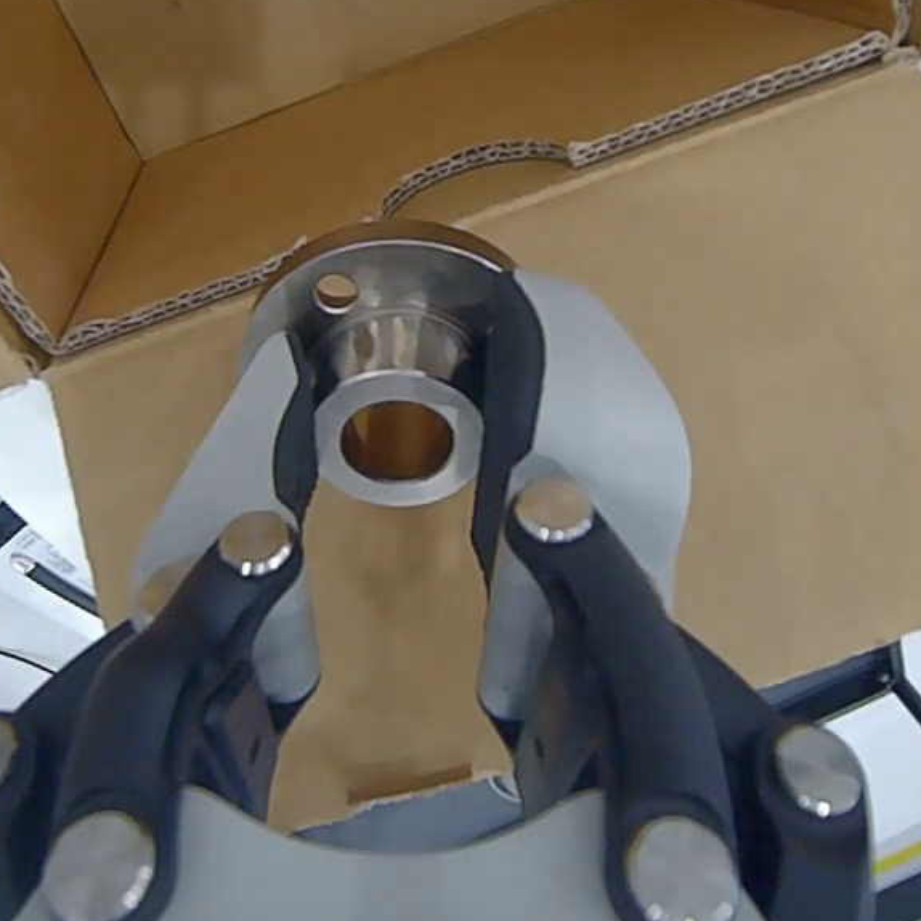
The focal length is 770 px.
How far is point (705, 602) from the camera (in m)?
0.16
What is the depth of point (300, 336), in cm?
12.7
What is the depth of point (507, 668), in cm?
9.0
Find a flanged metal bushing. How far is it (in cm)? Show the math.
Location: (389, 461)
Edges: (347, 493), (392, 222)
Span in the image = sqrt((392 - 347)^2 + (493 - 222)^2) = 275 px
Physical span: about 4.6 cm
Depth = focal length * physical span / span in the image = 770 * 4.6 / 275 = 12.9 cm
